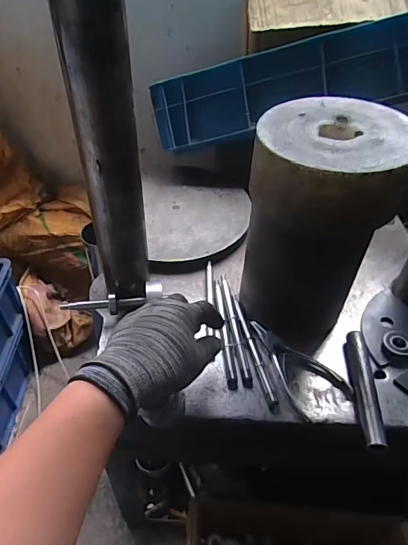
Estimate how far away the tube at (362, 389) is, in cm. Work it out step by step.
Endpoints: (352, 331), (375, 448)
True size ~ 13.4 cm
Size in pixels = sqrt((375 - 352)**2 + (448 - 331)**2) = 119 px
Focal length ~ 410 px
Distance from the camera = focal length * true size / size in pixels = 410 * 13.4 / 119 = 46.2 cm
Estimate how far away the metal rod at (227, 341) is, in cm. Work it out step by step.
Endpoints: (219, 280), (232, 390)
True size ~ 14.4 cm
Size in pixels = sqrt((232 - 219)**2 + (390 - 280)**2) = 111 px
Distance from the camera = focal length * true size / size in pixels = 410 * 14.4 / 111 = 53.2 cm
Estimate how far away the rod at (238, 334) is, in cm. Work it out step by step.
Endpoints: (222, 277), (249, 388)
True size ~ 14.7 cm
Size in pixels = sqrt((249 - 222)**2 + (388 - 277)**2) = 114 px
Distance from the camera = focal length * true size / size in pixels = 410 * 14.7 / 114 = 52.9 cm
